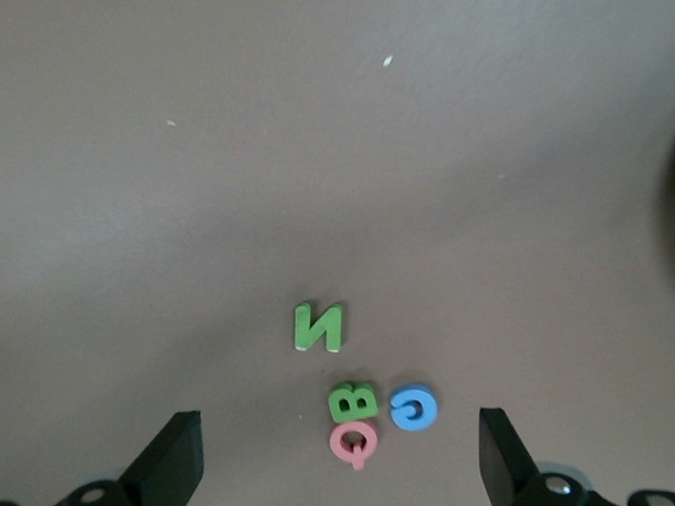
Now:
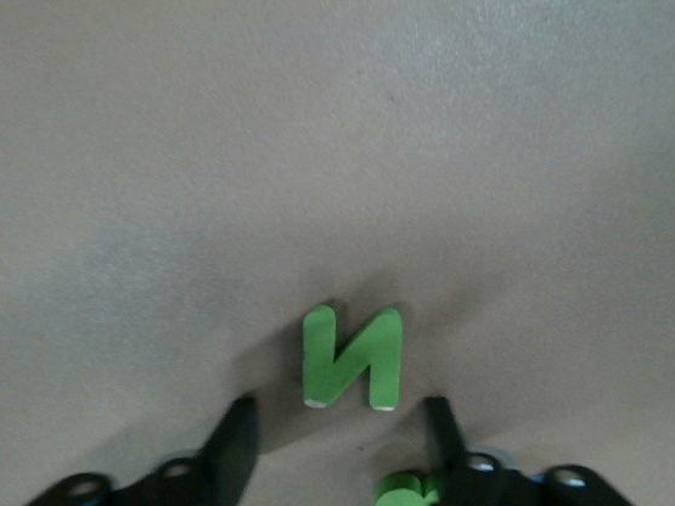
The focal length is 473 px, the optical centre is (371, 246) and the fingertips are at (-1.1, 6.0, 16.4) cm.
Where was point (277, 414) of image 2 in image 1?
[282, 353]
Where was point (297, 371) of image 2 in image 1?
[291, 333]
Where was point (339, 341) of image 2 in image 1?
[312, 319]
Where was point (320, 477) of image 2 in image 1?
[303, 384]
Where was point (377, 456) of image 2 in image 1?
[331, 374]
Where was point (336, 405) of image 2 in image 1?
[310, 348]
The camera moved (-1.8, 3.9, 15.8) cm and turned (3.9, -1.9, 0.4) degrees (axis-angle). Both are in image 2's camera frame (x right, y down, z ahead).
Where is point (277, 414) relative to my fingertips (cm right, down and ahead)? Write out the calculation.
In image 1: (282, 353)
Lens distortion: small
With the camera's turn undone = (282, 353) rotated by (-3.9, 1.9, -0.4) degrees = (298, 387)
Parallax in y = 387 - 414 = -27 px
Pixels from centre = 387 - 246 = 141 px
Depth = (focal length · move down - pixels from centre · move ahead) / parallax = (473 · 3.9 - 141 · 15.8) / (-27) = (1844.7 - 2227.8) / (-27) = -383.1 / (-27) = 14.2 cm
Right of the camera = (x - centre x) · depth / focal length = (277 - 371) · 14.2 / 473 = -2.8 cm
Down from the camera = (y - centre y) · depth / focal length = (414 - 246) · 14.2 / 473 = 5.0 cm
Offset = (right, down, depth) - fingertips = (-2.8, 5.0, 14.2) - (-1.1, 6.0, 16.4) = (-1.7, -1.0, -2.2) cm
If I closed now, would that point be between the fingertips? maybe
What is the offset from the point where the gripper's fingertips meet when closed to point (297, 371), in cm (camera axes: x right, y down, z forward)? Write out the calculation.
In image 1: (291, 333)
Lens distortion: small, but there's too little parallax to triangulate reliably
Depth ≈ 15.1 cm
Right of the camera = (x - centre x) · depth / focal length = (297 - 371) · 15.1 / 473 = -2.4 cm
Down from the camera = (y - centre y) · depth / focal length = (371 - 246) · 15.1 / 473 = 4.0 cm
Offset = (right, down, depth) - fingertips = (-2.4, 4.0, 15.1) - (-1.1, 6.0, 16.4) = (-1.3, -2.0, -1.3) cm
If I closed now, would that point be between the fingertips? no
